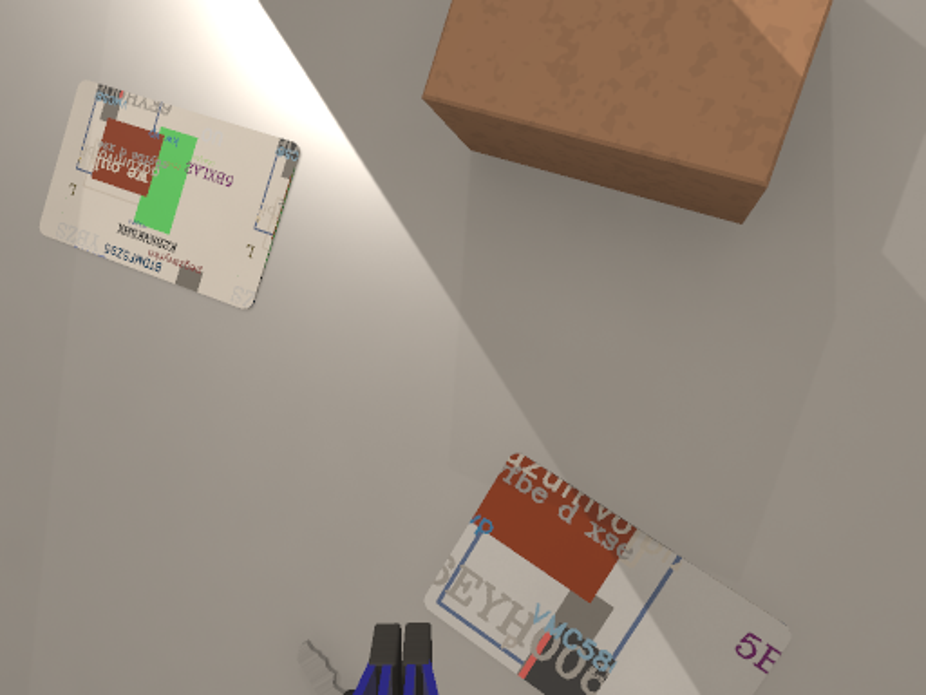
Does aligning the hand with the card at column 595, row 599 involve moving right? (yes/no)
Yes.
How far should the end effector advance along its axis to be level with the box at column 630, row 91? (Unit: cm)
~1.4 centimeters.
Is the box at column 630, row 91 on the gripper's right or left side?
Right.
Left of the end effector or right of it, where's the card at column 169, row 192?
Left.
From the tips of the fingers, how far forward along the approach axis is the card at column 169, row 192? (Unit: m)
~0.098 meters.
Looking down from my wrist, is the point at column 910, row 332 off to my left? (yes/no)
No.
